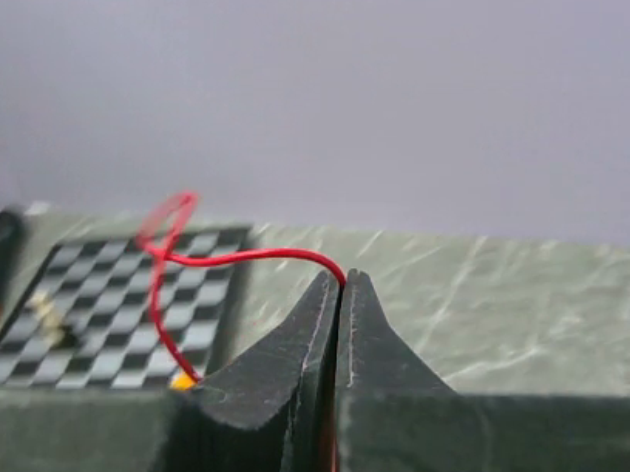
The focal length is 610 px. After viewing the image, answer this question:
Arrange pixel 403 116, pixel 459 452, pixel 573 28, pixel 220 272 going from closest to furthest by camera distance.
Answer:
pixel 459 452 → pixel 573 28 → pixel 403 116 → pixel 220 272

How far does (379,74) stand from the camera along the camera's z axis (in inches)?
29.23

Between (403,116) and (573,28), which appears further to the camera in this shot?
(403,116)

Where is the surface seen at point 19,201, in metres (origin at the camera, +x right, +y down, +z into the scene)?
(-0.528, -0.064, 1.125)

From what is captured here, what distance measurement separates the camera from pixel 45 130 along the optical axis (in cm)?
99.1

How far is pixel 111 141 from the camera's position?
37.82 inches

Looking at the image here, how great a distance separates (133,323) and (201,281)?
3.98 inches

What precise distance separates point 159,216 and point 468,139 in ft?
1.722

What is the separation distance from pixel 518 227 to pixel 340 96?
0.304 m

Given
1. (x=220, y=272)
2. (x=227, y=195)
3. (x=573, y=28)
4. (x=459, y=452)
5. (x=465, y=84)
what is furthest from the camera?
(x=227, y=195)

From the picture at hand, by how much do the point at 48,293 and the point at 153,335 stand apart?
0.199 metres

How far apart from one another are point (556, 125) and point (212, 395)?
719 millimetres

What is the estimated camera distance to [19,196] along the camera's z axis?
1121mm

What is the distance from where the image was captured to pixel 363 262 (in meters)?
0.849

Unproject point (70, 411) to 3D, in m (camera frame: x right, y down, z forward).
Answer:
(-0.013, 0.010, 0.035)

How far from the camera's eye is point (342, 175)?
861 mm

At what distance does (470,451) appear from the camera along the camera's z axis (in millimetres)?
32

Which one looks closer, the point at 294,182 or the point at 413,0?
the point at 413,0

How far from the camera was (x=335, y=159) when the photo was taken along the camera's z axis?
0.848 metres

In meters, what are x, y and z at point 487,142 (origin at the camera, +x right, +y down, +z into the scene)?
(0.220, -0.119, 0.755)

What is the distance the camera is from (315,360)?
0.093m

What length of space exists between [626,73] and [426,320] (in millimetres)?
369

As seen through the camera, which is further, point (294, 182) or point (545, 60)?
point (294, 182)
